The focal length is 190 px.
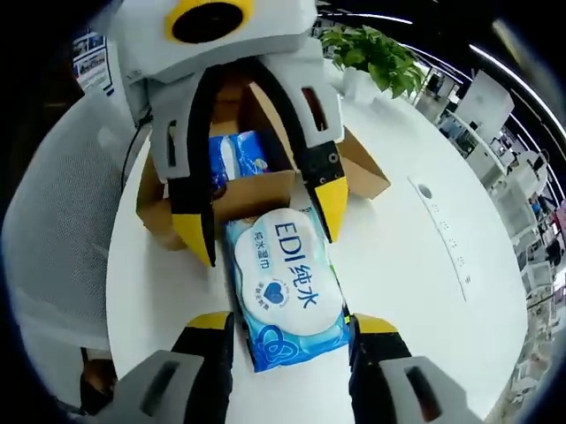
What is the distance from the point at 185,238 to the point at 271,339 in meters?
0.094

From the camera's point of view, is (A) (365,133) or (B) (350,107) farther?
(B) (350,107)

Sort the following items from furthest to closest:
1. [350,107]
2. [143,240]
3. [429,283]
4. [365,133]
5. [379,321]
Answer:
[350,107]
[365,133]
[429,283]
[143,240]
[379,321]

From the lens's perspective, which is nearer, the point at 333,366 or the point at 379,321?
the point at 379,321

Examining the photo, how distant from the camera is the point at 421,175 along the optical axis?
0.360 meters

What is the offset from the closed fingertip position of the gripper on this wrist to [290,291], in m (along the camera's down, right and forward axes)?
(-0.008, -0.012, 0.005)

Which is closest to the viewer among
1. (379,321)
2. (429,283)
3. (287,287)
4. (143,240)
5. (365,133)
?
(379,321)

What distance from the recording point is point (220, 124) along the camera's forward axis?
332 millimetres

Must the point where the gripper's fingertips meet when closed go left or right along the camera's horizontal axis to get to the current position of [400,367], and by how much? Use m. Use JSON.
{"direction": "right", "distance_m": 0.029}

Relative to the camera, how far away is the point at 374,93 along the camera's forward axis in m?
0.494

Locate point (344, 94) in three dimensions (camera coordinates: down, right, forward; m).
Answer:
(-0.494, 0.196, 0.537)

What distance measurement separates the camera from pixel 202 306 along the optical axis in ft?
0.571

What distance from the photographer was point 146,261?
0.183 metres

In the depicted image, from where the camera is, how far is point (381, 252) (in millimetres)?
239

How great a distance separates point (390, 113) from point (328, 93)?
70.0 centimetres

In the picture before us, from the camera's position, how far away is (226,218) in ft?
0.594

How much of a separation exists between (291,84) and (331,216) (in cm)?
8.3

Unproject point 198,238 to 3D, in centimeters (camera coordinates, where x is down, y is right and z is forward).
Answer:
(0.7, -6.0, 10.9)

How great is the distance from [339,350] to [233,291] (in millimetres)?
134

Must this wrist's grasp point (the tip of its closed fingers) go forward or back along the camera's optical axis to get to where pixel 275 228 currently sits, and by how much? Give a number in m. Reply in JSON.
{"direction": "forward", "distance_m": 0.033}

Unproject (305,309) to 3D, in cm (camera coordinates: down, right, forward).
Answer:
(6.0, 1.0, 12.7)

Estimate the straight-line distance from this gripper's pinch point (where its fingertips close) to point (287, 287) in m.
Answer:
0.019

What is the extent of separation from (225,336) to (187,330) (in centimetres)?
1.9

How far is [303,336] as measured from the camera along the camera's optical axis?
0.121 m

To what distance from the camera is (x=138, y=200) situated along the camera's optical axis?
127 mm

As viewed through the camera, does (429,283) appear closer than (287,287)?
No

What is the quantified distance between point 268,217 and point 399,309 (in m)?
0.203
